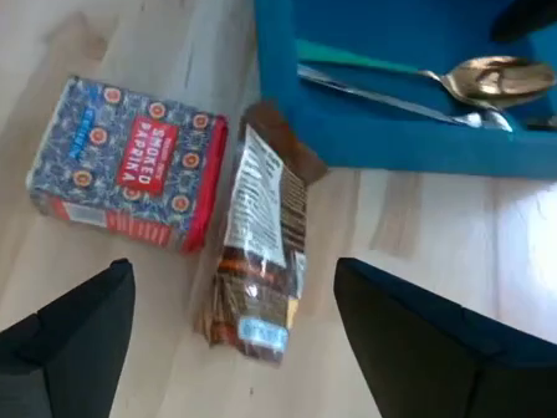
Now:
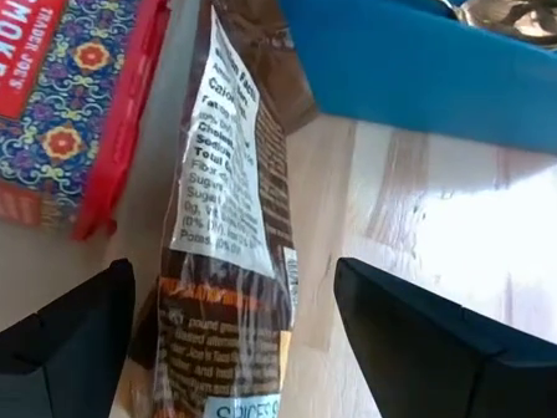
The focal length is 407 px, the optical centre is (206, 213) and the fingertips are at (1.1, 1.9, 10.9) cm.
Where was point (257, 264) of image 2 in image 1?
[274, 258]
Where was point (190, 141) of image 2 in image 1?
[234, 192]
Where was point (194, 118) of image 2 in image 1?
[236, 181]
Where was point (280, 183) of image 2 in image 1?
[299, 215]
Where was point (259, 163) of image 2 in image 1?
[282, 203]
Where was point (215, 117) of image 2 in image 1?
[248, 180]
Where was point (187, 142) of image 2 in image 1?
[232, 193]
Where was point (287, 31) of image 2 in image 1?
[294, 132]
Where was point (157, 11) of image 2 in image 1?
[221, 133]
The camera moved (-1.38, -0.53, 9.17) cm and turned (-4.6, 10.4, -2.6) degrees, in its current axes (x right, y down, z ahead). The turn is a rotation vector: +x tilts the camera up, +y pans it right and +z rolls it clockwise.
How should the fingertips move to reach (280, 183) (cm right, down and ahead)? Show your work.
In image 1: (299, 215)
Lens distortion: small
Without the rotation = (299, 215) rotated by (4.6, -10.4, 2.6) degrees = (224, 185)
Disparity in x = 224 - 280 = -56 px
Pixels from centre = 224 - 206 = 18 px
Depth = (focal length · move right - pixels from centre · move ahead) / disparity = (407 · (-1.38) - 18 · 9.17) / (-56) = (-561.66 - 165.06) / (-56) = -726.72 / (-56) = 13.0 cm
Right of the camera = (x - centre x) · depth / focal length = (280 - 206) · 13.0 / 407 = 2.4 cm
Down from the camera = (y - centre y) · depth / focal length = (183 - 213) · 13.0 / 407 = -1.0 cm
Offset = (right, down, depth) - fingertips = (2.4, -1.0, 13.0) - (1.1, 1.9, 10.9) = (1.3, -2.9, 2.1) cm
Between the fingers? no
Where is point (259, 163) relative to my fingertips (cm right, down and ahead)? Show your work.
In image 1: (282, 203)
Lens distortion: small
Without the rotation = (282, 203) rotated by (4.6, -10.4, 2.6) degrees = (209, 172)
Disparity in x = 209 - 259 = -50 px
Pixels from centre = 209 - 206 = 3 px
Depth = (focal length · move right - pixels from centre · move ahead) / disparity = (407 · (-1.38) - 3 · 9.17) / (-50) = (-561.66 - 27.51) / (-50) = -589.17 / (-50) = 11.8 cm
Right of the camera = (x - centre x) · depth / focal length = (259 - 206) · 11.8 / 407 = 1.5 cm
Down from the camera = (y - centre y) · depth / focal length = (163 - 213) · 11.8 / 407 = -1.4 cm
Offset = (right, down, depth) - fingertips = (1.5, -1.4, 11.8) - (1.1, 1.9, 10.9) = (0.4, -3.3, 0.9) cm
Between the fingers? no
